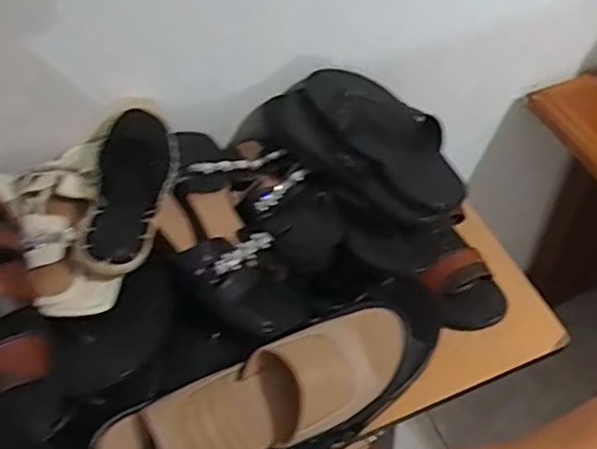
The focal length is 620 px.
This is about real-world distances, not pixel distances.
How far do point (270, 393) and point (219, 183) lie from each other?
26.9 centimetres

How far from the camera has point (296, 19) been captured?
0.842 metres

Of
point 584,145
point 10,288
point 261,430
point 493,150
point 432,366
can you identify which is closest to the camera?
point 10,288

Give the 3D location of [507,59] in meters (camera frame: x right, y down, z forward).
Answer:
(0.364, -0.288, 1.036)

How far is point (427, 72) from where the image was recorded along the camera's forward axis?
1.012 metres

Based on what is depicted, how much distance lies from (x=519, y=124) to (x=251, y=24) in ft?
1.810

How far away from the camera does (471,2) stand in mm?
970

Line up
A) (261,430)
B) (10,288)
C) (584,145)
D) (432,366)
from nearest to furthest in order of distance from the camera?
1. (10,288)
2. (261,430)
3. (432,366)
4. (584,145)

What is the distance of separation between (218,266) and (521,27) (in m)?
0.685

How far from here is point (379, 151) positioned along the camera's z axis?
0.717 m

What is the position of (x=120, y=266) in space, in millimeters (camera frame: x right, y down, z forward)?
(-174, 42, 648)

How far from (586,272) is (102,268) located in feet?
4.484

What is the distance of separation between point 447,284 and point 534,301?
11.5 cm

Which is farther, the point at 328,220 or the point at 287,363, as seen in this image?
the point at 328,220

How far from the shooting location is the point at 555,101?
100.9 cm

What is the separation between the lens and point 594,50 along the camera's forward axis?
3.391 ft

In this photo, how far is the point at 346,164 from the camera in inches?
28.29

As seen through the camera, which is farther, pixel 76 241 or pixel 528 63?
pixel 528 63

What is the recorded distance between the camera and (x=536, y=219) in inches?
52.58

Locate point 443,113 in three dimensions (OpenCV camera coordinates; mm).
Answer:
(257, -196, 1066)

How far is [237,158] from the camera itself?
798 millimetres

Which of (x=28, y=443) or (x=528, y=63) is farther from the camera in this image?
(x=528, y=63)

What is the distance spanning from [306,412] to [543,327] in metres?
0.332
